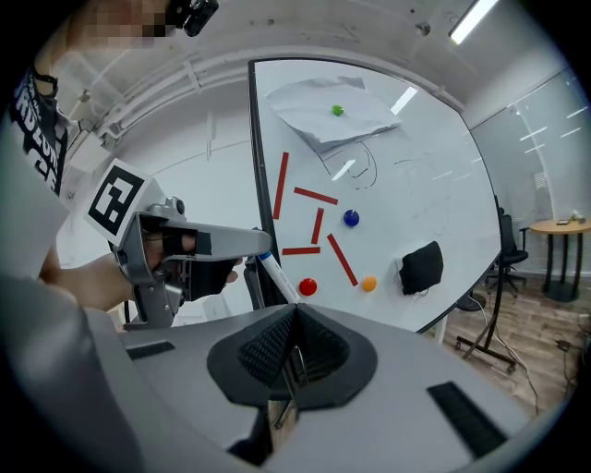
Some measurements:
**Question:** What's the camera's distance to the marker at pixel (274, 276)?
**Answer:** 15.7 cm

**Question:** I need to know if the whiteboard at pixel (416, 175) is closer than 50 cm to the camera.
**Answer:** yes

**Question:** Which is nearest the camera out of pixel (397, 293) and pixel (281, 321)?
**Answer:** pixel (281, 321)

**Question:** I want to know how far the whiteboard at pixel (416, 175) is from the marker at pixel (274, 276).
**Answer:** 39.3 cm

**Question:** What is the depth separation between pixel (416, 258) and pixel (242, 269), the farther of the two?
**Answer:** 86.8 cm

